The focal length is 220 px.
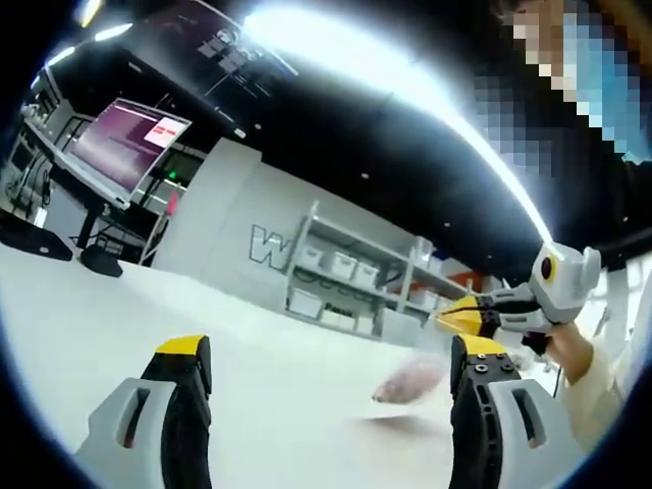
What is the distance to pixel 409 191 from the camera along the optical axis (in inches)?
119.08

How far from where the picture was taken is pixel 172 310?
29.1 centimetres

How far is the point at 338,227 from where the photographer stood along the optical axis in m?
2.732

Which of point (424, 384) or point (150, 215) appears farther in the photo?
point (150, 215)

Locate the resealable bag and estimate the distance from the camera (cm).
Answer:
[408, 386], 15.4 cm

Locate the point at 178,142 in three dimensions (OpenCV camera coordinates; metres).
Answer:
(-2.722, -1.850, 2.889)

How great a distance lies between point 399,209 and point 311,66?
8.435 feet

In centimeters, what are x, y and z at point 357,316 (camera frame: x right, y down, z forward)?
(45.3, 114.9, 326.9)

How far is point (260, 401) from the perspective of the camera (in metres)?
0.148

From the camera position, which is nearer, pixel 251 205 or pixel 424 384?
pixel 424 384

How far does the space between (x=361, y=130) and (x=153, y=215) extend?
290.1 cm

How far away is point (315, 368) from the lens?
0.328 m

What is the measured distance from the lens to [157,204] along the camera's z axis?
2.602 m

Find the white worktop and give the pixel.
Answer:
(92, 306)

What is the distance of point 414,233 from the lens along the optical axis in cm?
391.8

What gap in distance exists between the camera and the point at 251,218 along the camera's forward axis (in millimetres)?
2969

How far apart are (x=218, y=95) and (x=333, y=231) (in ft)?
8.088

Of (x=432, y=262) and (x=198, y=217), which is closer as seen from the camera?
(x=198, y=217)

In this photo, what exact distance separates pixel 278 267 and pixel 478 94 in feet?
10.869
